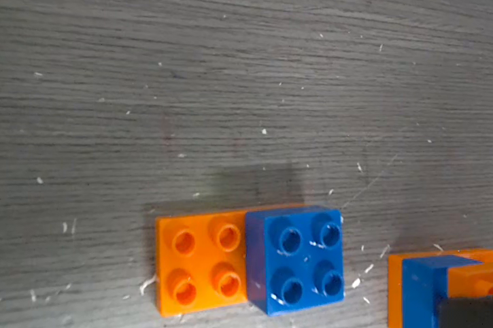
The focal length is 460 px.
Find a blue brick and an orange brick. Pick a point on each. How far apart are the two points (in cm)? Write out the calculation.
Blue brick: at (292, 238), depth ≈ 16.0 cm
Orange brick: at (201, 243), depth ≈ 16.5 cm
Difference across the image ≈ 3.3 cm
Depth difference = 16.5 − 16.0 = 0.5 cm
Distance = √(difference across the image² + depth difference²) = √(3.3² + 0.5²) = 3.3 cm
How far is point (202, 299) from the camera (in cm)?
16.2
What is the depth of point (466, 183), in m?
0.241
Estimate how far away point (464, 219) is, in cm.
23.8
